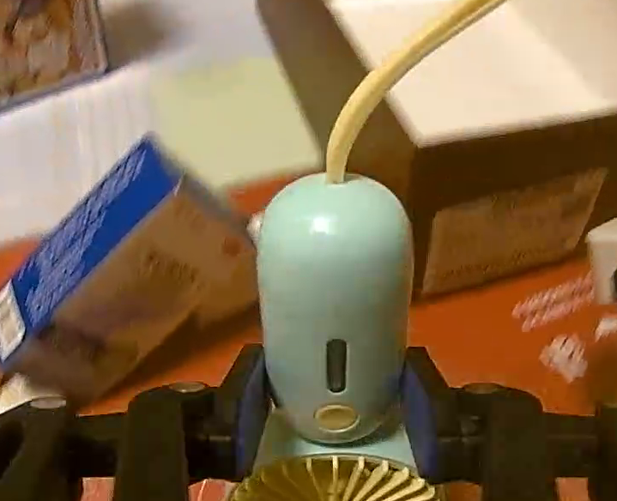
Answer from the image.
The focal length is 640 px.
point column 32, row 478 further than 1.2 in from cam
Yep.
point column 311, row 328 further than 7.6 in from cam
Nope.
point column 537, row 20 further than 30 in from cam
Nope.
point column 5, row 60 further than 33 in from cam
Nope.
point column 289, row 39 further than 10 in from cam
Yep.
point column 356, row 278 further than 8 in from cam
Nope.
